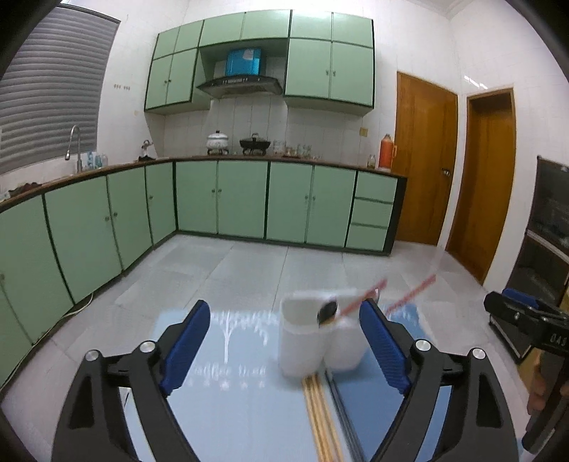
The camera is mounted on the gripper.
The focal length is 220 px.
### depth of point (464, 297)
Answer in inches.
I'd say 51.6 inches.

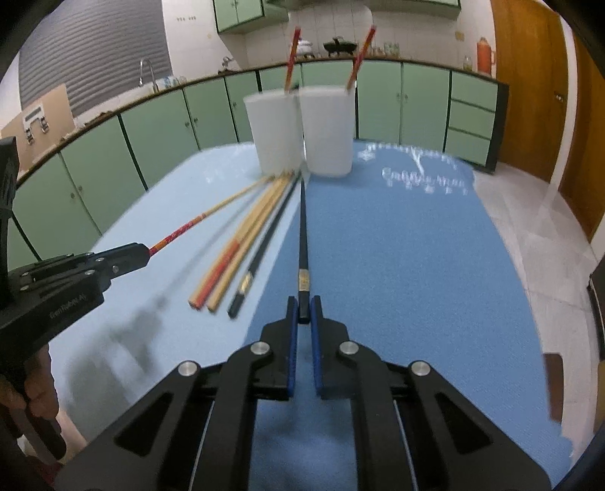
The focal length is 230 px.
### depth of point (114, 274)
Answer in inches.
I'd say 4.9 inches.

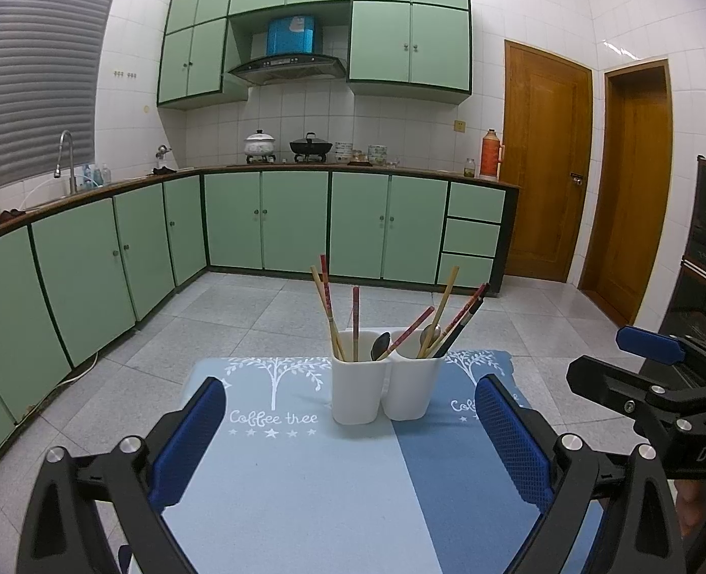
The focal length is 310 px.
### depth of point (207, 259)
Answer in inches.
I'd say 86.3 inches.

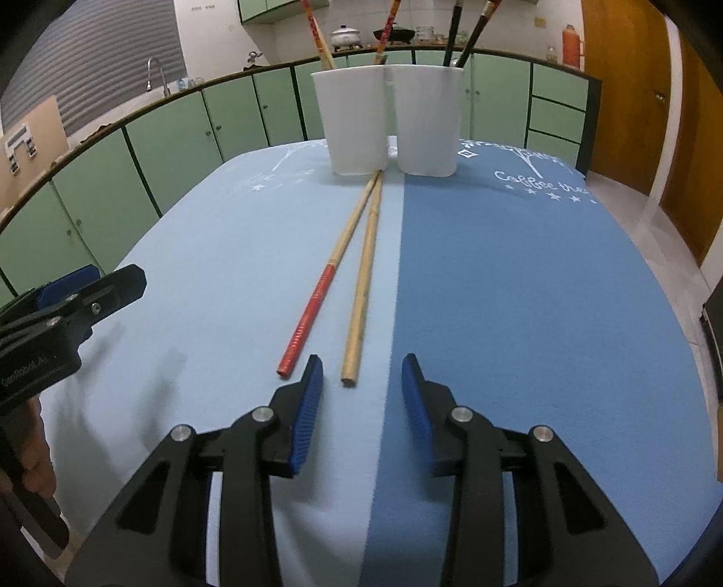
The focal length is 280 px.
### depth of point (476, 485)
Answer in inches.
I'd say 1.9 inches.

